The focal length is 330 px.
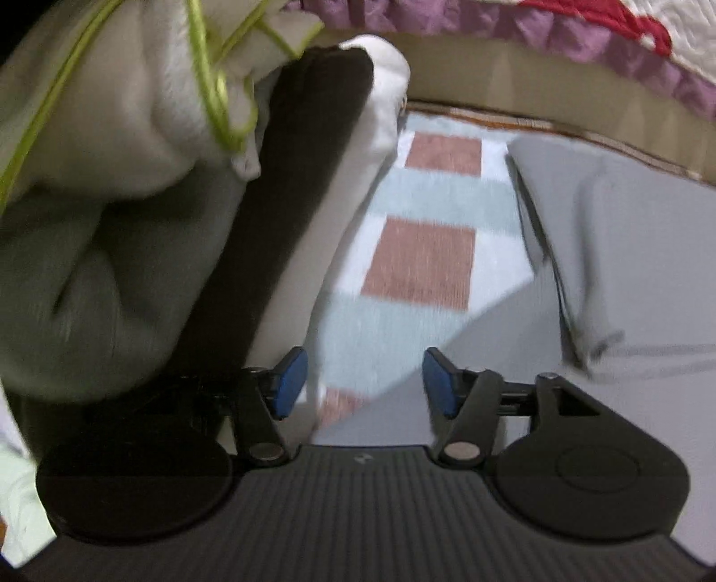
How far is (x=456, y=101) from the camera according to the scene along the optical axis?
329mm

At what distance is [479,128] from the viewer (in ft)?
1.058

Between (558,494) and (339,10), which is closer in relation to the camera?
(558,494)

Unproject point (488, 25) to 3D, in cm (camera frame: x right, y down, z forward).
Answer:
(12.3, -24.3, 23.8)

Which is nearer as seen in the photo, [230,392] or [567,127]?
[230,392]

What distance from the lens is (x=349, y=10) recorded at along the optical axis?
25.5 cm

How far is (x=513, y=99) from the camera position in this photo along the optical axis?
0.302 meters

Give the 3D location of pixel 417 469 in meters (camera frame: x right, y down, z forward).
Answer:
(0.011, 0.037, 0.057)

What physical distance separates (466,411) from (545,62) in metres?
0.344

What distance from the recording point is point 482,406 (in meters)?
0.079

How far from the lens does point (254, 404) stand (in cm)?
8.1

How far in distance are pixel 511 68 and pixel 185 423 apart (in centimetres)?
38.0

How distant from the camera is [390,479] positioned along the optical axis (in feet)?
0.175

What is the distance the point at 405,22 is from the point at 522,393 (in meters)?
0.307

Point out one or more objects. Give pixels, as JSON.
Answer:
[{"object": "black handle", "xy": [286, 187]}, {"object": "grey garment", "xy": [617, 268]}]

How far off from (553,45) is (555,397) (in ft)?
1.025

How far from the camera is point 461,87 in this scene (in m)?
0.314

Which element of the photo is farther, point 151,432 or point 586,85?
point 586,85
